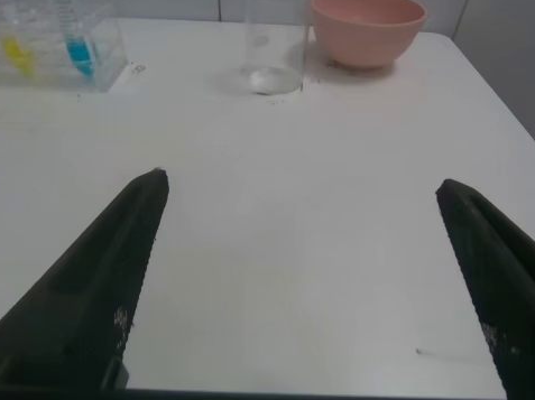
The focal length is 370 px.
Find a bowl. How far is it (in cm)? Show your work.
Pixel: (368, 26)
Endpoints: (315, 32), (416, 32)
Size in pixels = 416 - 315 = 101 px
Real size ≈ 12.4 cm
Distance from the camera = focal length * real size / size in pixels = 370 * 12.4 / 101 = 45.4 cm
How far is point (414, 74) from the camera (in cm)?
49.4
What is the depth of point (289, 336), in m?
0.22
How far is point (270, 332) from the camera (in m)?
0.23
